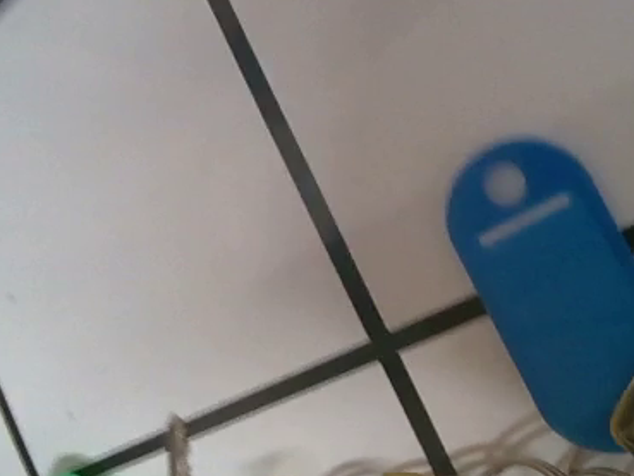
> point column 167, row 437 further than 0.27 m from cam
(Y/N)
N.
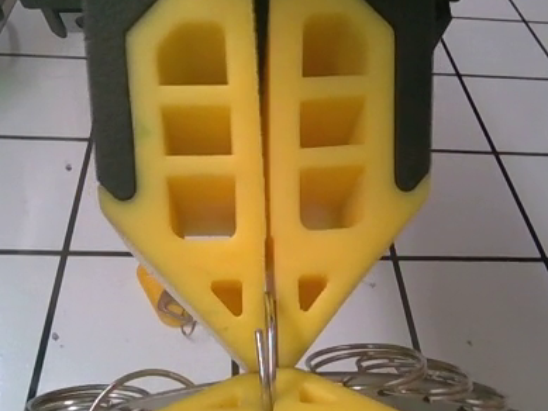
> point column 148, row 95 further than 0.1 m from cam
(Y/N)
N.
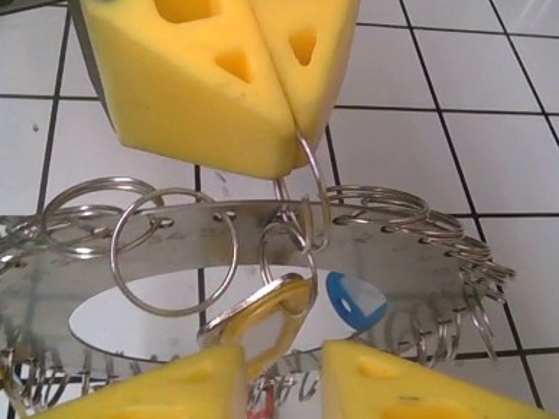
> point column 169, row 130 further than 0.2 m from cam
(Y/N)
N.
